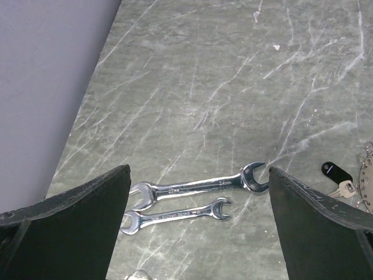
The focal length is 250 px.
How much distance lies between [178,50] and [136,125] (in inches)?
6.31

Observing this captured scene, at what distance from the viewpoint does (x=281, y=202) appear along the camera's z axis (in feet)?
0.38

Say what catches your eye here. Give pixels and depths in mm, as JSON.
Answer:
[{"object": "black-tagged key", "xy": [336, 172], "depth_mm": 360}]

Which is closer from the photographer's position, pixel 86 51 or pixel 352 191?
pixel 352 191

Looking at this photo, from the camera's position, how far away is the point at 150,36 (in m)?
0.49

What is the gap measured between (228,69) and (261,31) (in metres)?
0.10

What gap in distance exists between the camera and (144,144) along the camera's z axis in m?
0.43

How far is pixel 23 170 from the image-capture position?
0.41 metres

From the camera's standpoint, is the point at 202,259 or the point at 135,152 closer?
the point at 202,259

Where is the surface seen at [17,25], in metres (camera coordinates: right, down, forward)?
(-0.224, -0.152, 0.355)

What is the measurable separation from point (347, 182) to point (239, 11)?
361mm

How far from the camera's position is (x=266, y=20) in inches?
18.09

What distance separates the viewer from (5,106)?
0.36m

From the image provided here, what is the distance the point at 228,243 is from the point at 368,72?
0.37m

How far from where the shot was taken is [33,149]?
42.0cm

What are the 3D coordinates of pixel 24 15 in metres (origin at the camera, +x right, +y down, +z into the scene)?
(-0.219, -0.169, 0.361)

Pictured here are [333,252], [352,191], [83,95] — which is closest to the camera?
[333,252]

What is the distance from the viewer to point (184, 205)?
1.270ft
